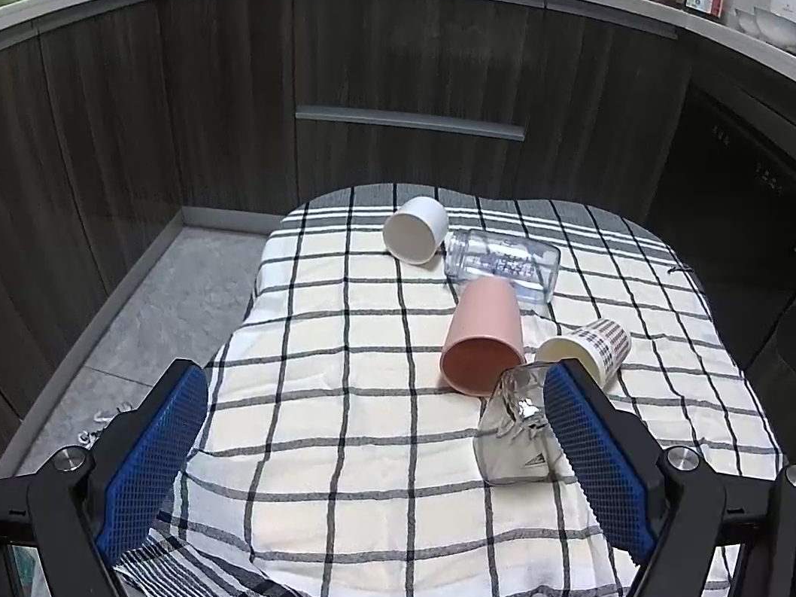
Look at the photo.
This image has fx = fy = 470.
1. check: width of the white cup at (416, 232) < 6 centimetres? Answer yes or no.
No
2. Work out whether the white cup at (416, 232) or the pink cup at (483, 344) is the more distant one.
The white cup
